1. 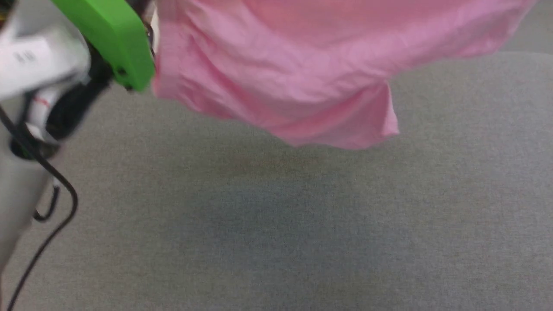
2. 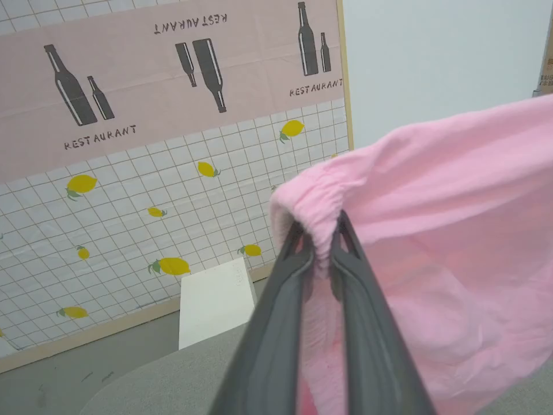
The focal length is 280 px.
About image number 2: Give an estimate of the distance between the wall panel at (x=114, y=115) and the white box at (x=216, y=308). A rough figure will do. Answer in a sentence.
The actual distance between the wall panel at (x=114, y=115) and the white box at (x=216, y=308) is close to 598 millimeters.
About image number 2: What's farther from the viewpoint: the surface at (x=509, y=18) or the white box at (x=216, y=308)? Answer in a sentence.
Between the white box at (x=216, y=308) and the surface at (x=509, y=18), the one that lies farther from the camera is the surface at (x=509, y=18).
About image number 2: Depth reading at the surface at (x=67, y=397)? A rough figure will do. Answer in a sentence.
From the lens, the surface at (x=67, y=397) is about 911 millimeters away.
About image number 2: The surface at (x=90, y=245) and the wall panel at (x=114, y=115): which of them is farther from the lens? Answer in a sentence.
Checking the surface at (x=90, y=245) against the wall panel at (x=114, y=115), the farther from the camera turns out to be the surface at (x=90, y=245).
